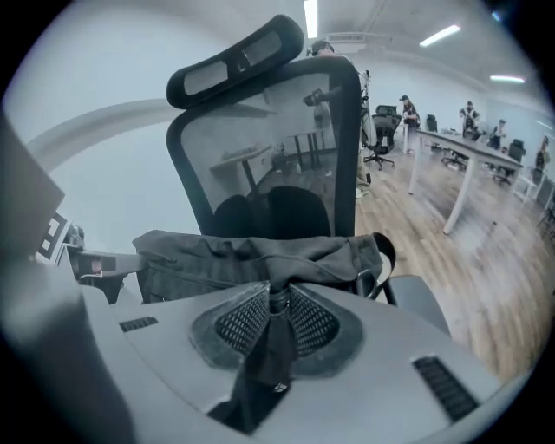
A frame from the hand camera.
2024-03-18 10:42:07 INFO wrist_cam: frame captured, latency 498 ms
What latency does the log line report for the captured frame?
The log line reports a latency of 498 ms.
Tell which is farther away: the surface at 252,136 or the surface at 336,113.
the surface at 252,136
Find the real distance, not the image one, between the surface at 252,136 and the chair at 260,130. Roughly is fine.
2 cm
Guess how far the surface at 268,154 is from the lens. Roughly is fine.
26 cm
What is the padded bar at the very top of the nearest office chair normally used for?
Supporting the sitter's head
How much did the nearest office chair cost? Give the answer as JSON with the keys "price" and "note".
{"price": null, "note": "The price can't be told from the photo."}
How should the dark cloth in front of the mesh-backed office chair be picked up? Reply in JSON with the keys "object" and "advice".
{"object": "dark cloth", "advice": "Pinch a raised fold gently, lift it slowly, and check that it doesn't snag on the chair."}
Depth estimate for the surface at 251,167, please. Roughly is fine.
28 cm
